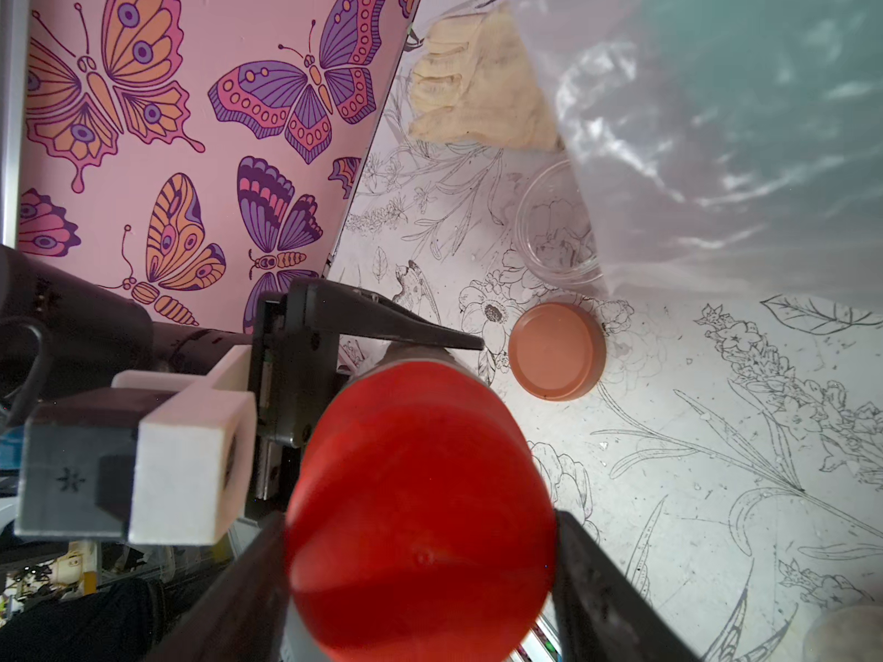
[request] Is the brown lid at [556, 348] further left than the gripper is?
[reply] No.
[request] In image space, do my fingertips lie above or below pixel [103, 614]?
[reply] Above.
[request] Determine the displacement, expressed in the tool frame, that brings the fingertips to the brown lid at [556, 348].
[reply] Right: 4.6 in, down: 2.9 in and forward: 8.7 in.
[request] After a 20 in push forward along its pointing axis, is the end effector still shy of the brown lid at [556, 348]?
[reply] No.
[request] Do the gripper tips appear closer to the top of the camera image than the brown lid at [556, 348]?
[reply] No.
